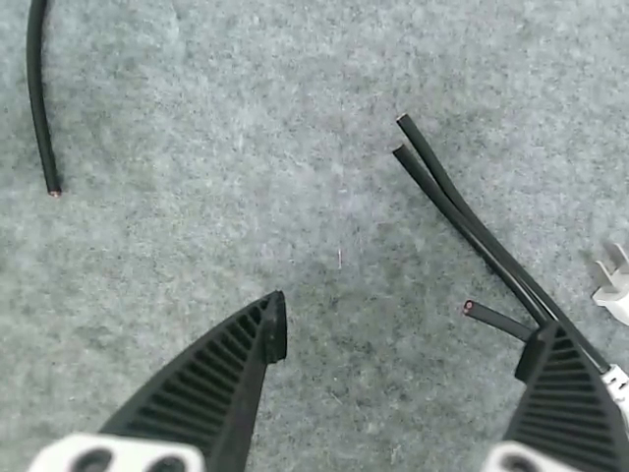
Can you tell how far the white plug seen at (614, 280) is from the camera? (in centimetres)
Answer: I'd estimate 17.5 centimetres.
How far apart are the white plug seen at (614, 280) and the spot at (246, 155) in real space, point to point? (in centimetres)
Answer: Somewhere around 15.1 centimetres.
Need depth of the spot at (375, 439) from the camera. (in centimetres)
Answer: Maybe 15.4 centimetres.
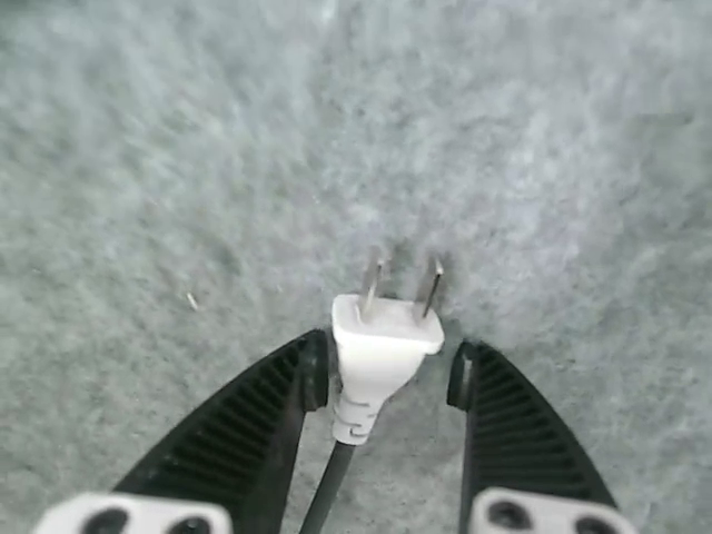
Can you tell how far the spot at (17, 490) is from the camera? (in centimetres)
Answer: I'd estimate 15.7 centimetres.
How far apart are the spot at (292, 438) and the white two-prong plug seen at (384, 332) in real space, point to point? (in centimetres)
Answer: Somewhere around 2.9 centimetres.
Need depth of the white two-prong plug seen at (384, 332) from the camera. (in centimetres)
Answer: Maybe 11.0 centimetres.
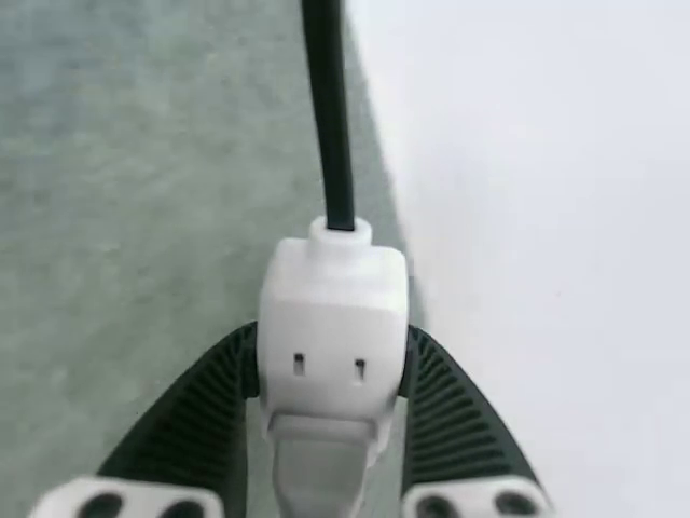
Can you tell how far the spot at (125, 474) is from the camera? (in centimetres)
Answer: I'd estimate 7.8 centimetres.
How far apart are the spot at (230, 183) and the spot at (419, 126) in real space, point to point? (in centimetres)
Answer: Somewhere around 16.5 centimetres.
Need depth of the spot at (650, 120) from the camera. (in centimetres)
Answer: Maybe 28.3 centimetres.
